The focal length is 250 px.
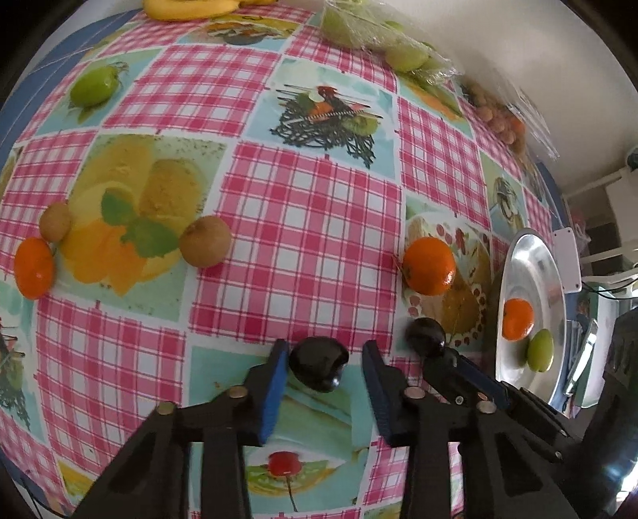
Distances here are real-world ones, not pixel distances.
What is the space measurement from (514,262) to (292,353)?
0.26 metres

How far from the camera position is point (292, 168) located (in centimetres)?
14.6

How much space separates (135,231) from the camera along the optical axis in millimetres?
109

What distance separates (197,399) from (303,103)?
21.6 centimetres

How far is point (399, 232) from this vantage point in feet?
0.55

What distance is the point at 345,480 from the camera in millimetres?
126

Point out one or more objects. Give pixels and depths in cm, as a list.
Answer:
- brown round kiwi-like fruit (205, 242): 10.3 cm
- lone dark heart-shaped cherry (319, 363): 11.1 cm
- pink-checked picture tablecloth (311, 224): 14.5 cm

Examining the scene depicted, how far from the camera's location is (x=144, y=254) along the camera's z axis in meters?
0.11

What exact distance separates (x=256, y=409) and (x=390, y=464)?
13.4 centimetres

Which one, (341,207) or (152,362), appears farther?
(341,207)

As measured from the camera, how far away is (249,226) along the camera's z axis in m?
0.13

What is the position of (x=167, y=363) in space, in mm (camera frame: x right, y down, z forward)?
(-83, 44, 107)

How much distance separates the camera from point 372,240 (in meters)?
0.16

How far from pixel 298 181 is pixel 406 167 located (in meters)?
0.10

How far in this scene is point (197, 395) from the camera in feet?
0.36

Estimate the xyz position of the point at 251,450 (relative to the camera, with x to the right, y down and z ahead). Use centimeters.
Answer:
(-4.1, 9.7, 11.3)

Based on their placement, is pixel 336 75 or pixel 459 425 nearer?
pixel 459 425
